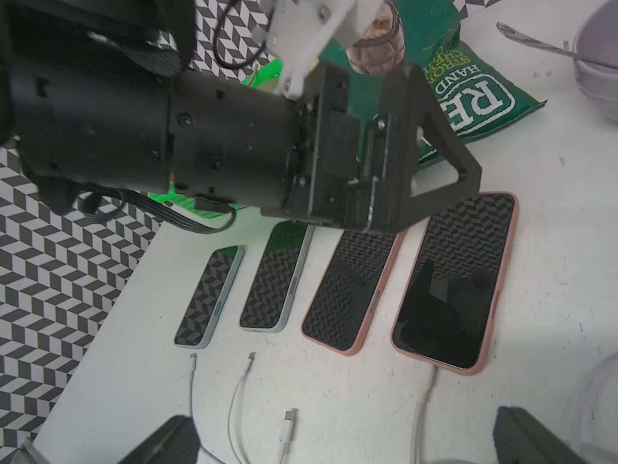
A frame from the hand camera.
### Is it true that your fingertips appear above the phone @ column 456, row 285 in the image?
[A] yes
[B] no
[B] no

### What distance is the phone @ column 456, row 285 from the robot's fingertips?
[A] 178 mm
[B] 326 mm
[A] 178 mm

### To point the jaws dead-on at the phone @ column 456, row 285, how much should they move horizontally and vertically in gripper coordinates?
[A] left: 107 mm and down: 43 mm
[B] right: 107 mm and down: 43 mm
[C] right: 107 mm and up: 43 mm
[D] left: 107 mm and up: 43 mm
[B] right: 107 mm and down: 43 mm

